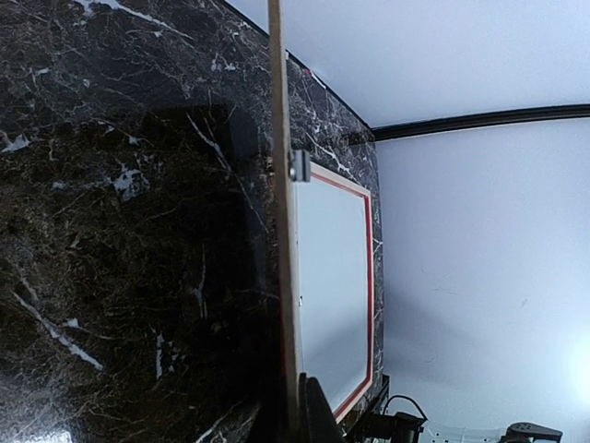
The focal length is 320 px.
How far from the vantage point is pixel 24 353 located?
140 millimetres

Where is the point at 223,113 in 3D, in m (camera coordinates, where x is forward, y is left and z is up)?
(0.322, 0.068, 0.117)

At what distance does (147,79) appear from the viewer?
0.237 m

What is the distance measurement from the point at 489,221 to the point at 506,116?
0.295 meters

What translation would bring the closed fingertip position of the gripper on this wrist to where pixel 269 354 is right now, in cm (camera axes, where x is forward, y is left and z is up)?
(26.9, 2.4, -10.7)

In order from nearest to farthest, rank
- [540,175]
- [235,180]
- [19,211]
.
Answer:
[19,211] → [235,180] → [540,175]

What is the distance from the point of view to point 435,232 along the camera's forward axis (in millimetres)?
809

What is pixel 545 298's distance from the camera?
626 millimetres

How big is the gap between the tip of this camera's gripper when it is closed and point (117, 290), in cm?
17.3

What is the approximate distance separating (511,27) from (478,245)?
1.838 ft

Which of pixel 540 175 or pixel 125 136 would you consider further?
pixel 540 175

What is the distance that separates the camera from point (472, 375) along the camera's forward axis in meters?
0.711

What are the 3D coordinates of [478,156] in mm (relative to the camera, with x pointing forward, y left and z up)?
(754, -532, 182)

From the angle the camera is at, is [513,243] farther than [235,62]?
Yes

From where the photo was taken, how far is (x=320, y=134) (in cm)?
52.6

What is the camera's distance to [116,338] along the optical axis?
0.661 ft

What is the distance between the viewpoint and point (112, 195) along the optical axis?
0.211 meters

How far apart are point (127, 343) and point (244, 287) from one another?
148 millimetres

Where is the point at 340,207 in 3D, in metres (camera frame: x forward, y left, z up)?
(0.559, -0.095, 0.027)

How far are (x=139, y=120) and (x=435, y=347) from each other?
0.883 meters

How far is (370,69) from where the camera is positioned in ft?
1.815

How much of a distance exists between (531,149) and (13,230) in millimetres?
1010

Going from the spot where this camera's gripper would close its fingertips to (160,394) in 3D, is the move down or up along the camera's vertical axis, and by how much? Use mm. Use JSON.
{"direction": "down", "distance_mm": 91}

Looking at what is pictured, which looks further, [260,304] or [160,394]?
[260,304]

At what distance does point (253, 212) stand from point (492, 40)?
0.507 meters

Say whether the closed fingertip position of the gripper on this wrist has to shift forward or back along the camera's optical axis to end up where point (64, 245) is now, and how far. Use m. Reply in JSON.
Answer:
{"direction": "forward", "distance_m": 0.083}

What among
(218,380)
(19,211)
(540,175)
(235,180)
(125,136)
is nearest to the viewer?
(19,211)
